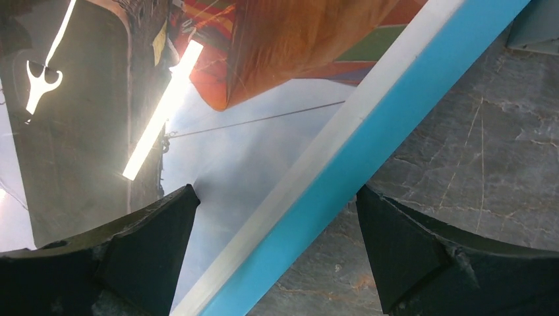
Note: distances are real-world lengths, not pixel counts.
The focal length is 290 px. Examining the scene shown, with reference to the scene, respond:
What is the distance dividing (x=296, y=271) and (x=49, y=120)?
0.539ft

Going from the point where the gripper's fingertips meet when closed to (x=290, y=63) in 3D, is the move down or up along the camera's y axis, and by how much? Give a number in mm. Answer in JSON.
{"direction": "up", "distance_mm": 63}

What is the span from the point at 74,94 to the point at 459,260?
183mm

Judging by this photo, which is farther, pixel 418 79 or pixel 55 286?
pixel 418 79

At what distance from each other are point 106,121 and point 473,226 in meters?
0.213

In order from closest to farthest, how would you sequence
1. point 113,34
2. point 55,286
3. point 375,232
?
point 55,286
point 375,232
point 113,34

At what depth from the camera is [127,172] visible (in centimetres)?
15.8

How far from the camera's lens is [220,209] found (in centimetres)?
15.8

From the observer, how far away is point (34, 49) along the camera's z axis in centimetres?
14.6

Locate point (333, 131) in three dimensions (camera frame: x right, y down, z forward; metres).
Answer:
(0.027, -0.013, 0.140)

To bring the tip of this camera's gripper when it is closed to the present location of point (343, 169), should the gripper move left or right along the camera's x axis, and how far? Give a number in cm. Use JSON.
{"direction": "right", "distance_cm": 3.4}

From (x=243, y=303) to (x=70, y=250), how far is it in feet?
0.383

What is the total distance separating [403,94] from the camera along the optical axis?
0.424 ft

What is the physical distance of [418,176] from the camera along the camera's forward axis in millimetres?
155

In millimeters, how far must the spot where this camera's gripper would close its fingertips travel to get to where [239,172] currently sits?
22

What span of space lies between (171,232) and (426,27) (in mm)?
141

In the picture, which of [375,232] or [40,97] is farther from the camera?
[40,97]

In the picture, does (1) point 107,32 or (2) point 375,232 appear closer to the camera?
(2) point 375,232

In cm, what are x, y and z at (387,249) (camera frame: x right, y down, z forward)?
(4.1, 3.4, 10.8)

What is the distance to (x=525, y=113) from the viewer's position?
0.144 metres

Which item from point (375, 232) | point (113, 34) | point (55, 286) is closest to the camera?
point (55, 286)

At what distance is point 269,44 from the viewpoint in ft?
0.442

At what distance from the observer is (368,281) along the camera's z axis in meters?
0.173

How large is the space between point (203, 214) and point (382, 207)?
0.314 ft

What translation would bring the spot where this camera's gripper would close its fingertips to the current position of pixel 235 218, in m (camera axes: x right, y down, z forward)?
(-0.022, 0.017, 0.008)

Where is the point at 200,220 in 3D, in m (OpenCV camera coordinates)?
(-0.044, 0.034, 0.160)

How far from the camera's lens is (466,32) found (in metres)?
0.121
